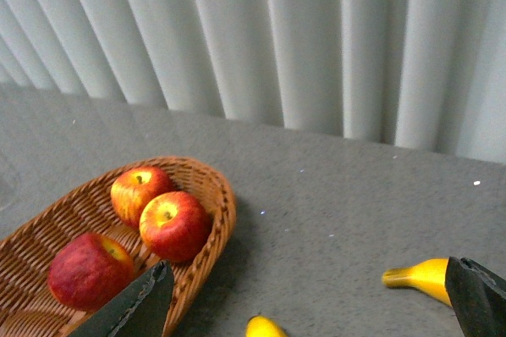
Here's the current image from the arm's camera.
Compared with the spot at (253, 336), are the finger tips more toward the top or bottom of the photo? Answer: top
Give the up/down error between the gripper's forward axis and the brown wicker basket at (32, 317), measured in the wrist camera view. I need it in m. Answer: 0.223 metres down
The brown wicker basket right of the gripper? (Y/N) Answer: N
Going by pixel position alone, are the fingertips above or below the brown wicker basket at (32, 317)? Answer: above
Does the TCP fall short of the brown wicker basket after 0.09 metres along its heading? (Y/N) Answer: Y
